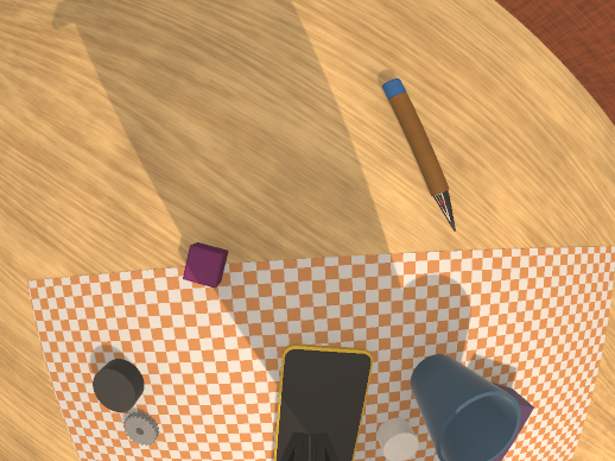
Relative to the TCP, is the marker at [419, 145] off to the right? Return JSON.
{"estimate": true}
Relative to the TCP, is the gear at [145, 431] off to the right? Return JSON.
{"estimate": false}
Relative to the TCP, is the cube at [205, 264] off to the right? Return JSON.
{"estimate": false}
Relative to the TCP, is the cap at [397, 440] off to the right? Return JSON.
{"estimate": true}
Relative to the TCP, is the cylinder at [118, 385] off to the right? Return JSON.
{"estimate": false}
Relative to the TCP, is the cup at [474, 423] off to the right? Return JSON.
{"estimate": true}
